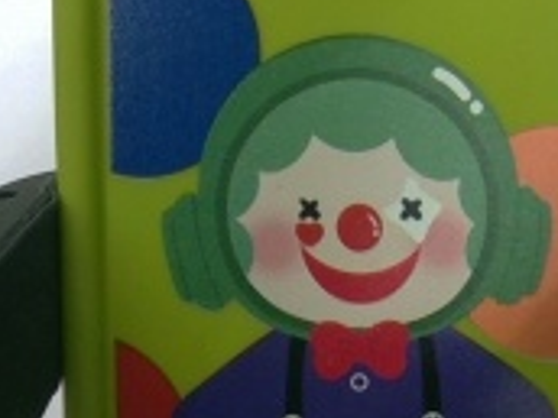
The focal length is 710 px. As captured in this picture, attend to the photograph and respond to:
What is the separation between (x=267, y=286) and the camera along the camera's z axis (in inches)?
3.23

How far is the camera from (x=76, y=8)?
79 mm

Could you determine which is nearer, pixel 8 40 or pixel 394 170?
pixel 394 170

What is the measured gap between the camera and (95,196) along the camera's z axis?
82 mm

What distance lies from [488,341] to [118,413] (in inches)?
1.73

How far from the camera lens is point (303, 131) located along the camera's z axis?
0.08 metres

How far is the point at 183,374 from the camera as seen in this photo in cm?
8.3

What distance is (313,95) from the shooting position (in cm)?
7.9

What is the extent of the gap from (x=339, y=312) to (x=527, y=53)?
0.121 feet

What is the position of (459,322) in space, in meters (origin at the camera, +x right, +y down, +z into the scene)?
(0.021, 0.013, 0.082)

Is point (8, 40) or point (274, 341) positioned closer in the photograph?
point (274, 341)

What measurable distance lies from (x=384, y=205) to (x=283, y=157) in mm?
13

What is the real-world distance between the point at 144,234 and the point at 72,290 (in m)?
0.01

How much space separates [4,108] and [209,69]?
170 millimetres

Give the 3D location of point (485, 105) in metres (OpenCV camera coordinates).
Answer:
(0.023, -0.012, 0.079)

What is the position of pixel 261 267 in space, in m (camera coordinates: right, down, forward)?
(-0.002, 0.007, 0.082)

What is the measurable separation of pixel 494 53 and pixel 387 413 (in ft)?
0.14

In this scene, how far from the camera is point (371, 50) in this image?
0.08 meters

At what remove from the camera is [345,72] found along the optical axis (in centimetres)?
7.9

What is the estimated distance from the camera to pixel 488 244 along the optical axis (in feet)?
0.27
